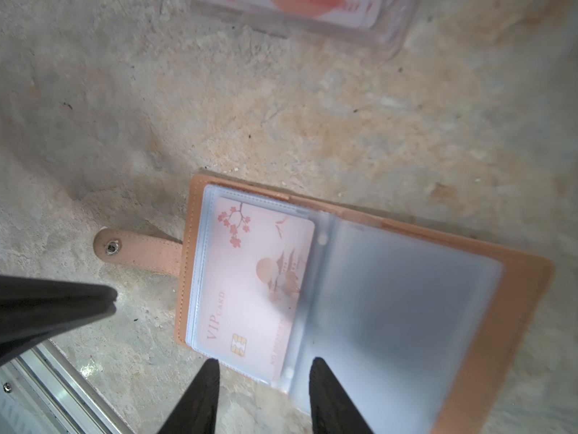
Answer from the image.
Relative to the point at (492, 89), the point at (60, 63) is further back by 5 cm.
Relative to the card holder at (525, 297), the point at (165, 14) is further back by 3 cm.
Relative to the point at (372, 376), the point at (99, 183) is further back by 4 cm.
From the viewpoint of this photo, the point at (156, 85) is 14 cm away.
